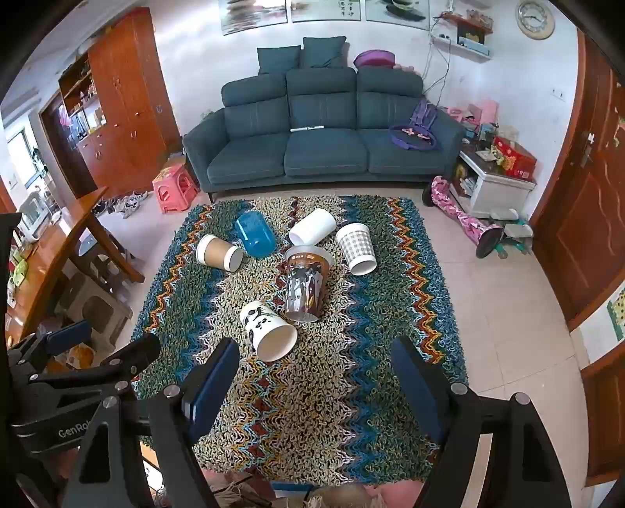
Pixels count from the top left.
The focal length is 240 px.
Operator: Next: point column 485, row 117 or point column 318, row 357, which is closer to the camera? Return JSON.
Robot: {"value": "point column 318, row 357"}
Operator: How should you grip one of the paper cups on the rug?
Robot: Close your jaws gently around its sides so that it doesn't get crushed.
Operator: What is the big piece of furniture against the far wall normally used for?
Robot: Sitting or lounging
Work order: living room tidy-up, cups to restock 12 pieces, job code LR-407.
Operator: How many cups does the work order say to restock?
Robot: 12 pieces
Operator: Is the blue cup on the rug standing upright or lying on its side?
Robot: Lying on its side
